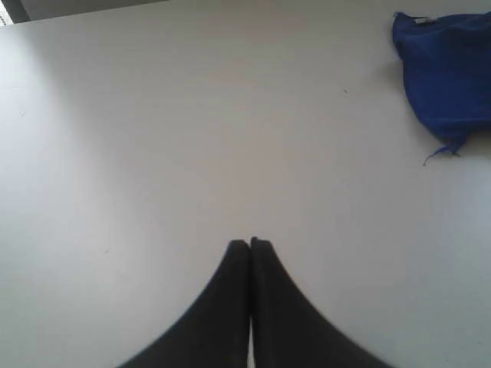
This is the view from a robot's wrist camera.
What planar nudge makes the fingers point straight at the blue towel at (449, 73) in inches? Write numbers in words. Right: eight inches; up: one inch
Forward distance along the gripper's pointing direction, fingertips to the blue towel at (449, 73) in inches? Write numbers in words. Eleven inches
